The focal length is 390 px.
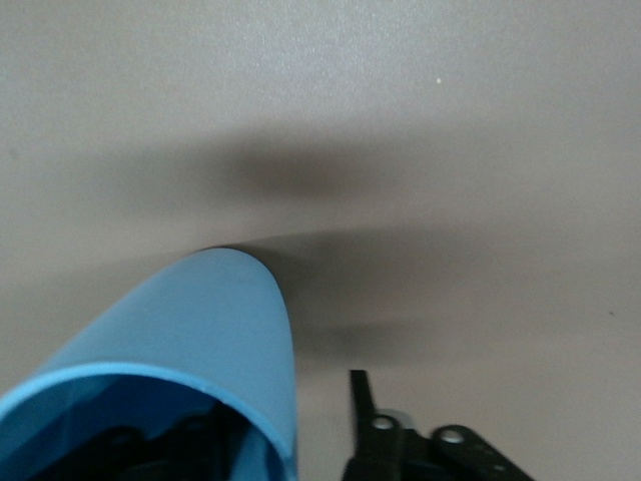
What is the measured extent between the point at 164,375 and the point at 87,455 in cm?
4.7

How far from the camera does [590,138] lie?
0.555ft

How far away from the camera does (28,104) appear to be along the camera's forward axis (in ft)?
0.512

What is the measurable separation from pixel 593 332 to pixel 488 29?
166 mm

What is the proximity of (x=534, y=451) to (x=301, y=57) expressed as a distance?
26.4cm

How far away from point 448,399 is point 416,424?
0.025 m

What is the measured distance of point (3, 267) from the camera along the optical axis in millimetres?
183

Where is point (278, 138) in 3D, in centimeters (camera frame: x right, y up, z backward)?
(-1.9, 4.5, -16.5)

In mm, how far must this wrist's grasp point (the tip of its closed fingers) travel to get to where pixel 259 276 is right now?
52

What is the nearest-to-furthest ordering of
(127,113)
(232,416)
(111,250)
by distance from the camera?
1. (232,416)
2. (127,113)
3. (111,250)

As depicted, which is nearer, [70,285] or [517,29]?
[517,29]

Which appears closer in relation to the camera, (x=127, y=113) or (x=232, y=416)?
(x=232, y=416)

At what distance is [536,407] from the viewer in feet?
0.749

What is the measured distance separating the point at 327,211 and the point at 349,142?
0.032 metres

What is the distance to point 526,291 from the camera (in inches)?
7.78

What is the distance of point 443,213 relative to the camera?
180mm

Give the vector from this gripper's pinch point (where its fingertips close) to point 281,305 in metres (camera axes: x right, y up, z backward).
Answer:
(-0.009, 0.035, -0.013)

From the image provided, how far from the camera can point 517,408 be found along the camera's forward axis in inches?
8.97

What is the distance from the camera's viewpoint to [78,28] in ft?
0.480

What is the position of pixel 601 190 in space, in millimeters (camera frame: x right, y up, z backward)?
(129, 25, -179)

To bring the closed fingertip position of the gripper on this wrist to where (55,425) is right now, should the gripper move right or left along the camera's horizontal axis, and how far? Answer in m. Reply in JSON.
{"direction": "left", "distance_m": 0.068}

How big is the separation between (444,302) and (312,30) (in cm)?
13.9

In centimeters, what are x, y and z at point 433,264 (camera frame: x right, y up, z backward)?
(5.4, -0.9, -19.0)

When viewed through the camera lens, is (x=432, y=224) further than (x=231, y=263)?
Yes

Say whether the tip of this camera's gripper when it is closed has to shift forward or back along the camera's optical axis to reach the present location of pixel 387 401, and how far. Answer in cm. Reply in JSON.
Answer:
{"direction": "forward", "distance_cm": 5.8}

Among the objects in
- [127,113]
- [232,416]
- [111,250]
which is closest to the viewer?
[232,416]

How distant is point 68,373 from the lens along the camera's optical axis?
79mm
